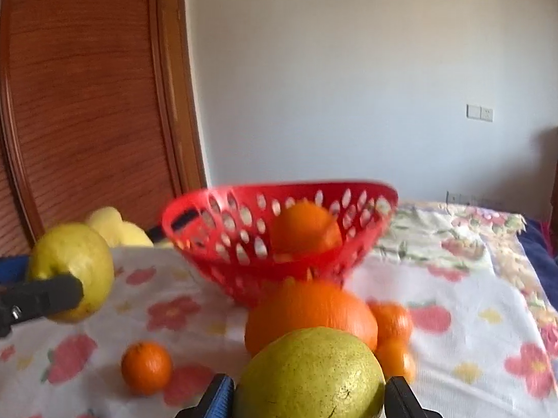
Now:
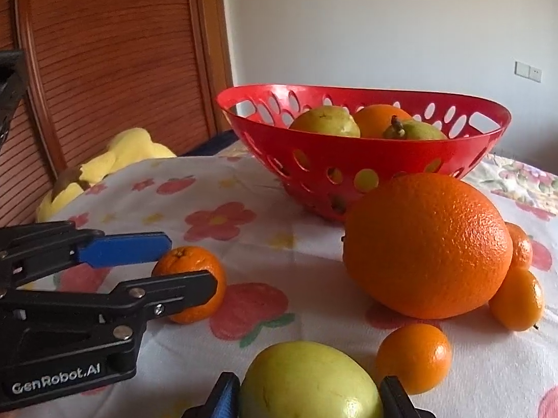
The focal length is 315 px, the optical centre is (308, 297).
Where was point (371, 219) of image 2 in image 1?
[260, 323]
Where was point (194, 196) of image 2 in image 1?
[155, 288]
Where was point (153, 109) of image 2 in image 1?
[125, 184]
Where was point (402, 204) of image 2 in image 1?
[278, 312]
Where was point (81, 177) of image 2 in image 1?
hidden
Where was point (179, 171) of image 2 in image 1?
[144, 261]
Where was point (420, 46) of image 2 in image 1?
[374, 101]
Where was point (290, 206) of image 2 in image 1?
[226, 298]
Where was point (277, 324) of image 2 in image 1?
hidden
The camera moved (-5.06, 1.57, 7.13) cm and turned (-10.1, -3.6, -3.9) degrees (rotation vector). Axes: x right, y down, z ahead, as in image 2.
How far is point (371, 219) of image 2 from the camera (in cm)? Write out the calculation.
Match in image 1: (260, 323)
Lens distortion: small
Corrected for the turn = (260, 323) rotated by (10.1, 3.6, 3.9) degrees = (280, 265)
Shift in x = 280 − 371 = -91 px
Pixels from centre = 280 − 308 = -28 px
Depth = (focal length × move right − pixels from centre × move ahead) / shift = (315 × (-5.06) − (-28) × 7.13) / (-91) = (-1593.9 − (-199.64)) / (-91) = -1394.26 / (-91) = 15.3 cm
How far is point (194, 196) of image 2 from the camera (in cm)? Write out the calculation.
Match in image 1: (155, 288)
Lens distortion: too large to triangulate
Depth by eye ≈ 30.2 cm
